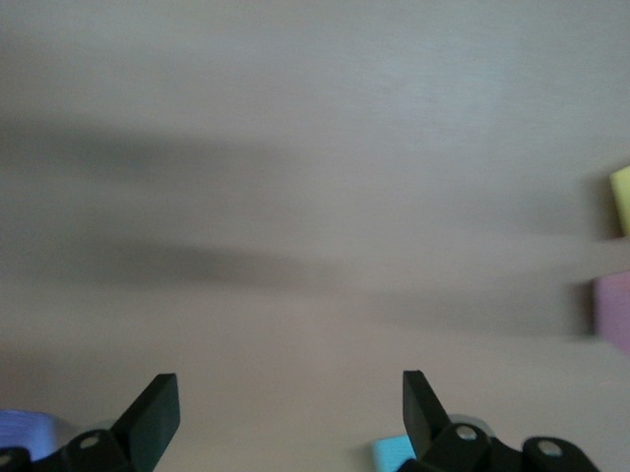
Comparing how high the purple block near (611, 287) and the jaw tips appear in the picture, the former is higher.
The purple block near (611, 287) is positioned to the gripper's right.
